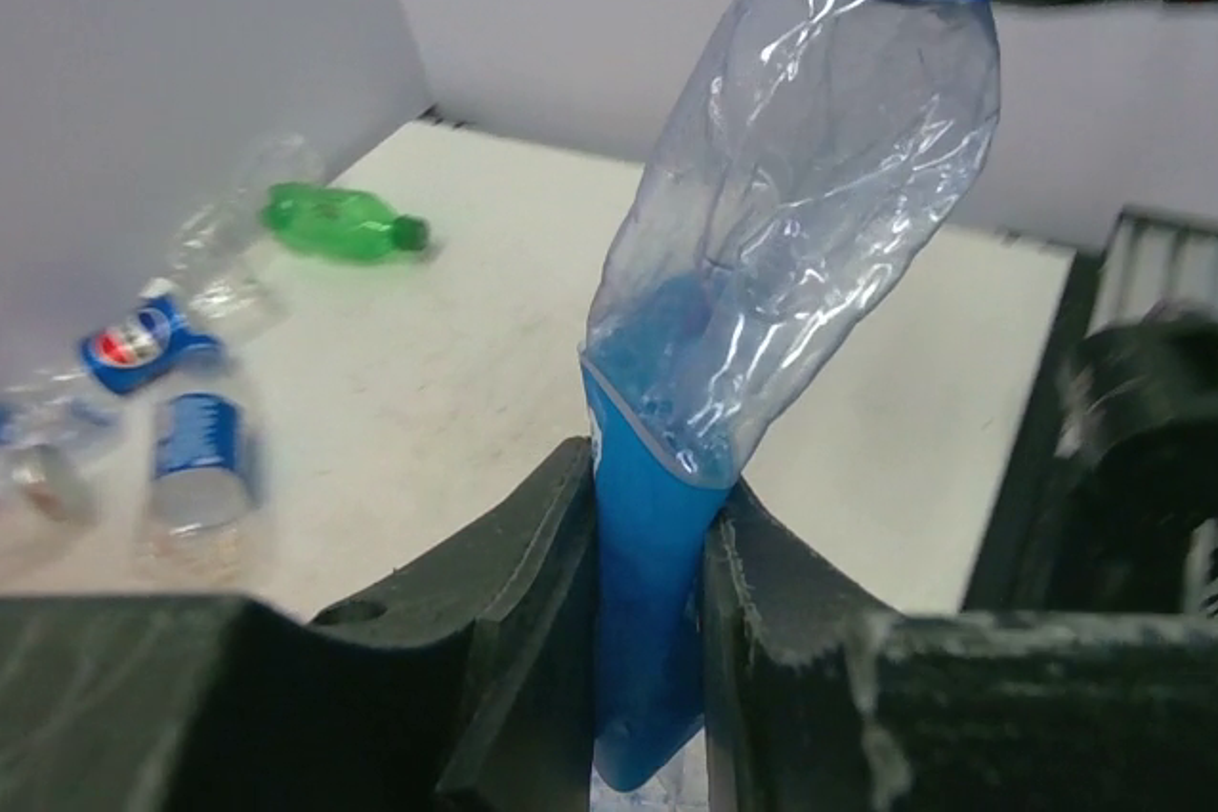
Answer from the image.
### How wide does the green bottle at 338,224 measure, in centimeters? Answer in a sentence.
Measured across, the green bottle at 338,224 comes to 6.3 centimeters.

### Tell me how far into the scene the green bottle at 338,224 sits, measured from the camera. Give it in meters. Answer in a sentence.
In this image, the depth of the green bottle at 338,224 is roughly 0.725 meters.

